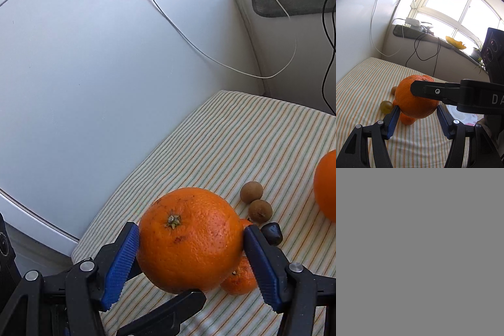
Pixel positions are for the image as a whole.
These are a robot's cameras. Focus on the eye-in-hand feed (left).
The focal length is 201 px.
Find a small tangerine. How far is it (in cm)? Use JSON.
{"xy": [239, 278], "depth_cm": 15.1}
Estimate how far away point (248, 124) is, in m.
0.299
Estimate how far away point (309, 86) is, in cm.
38.8
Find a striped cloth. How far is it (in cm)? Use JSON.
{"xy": [253, 139], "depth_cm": 27.6}
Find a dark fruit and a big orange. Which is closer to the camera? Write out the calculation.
Dark fruit: at (273, 232), depth: about 17.6 cm
Big orange: at (191, 238), depth: about 9.8 cm
Compare the depths: 9.8 < 17.6
Closer to the camera: big orange
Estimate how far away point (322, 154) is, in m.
0.211
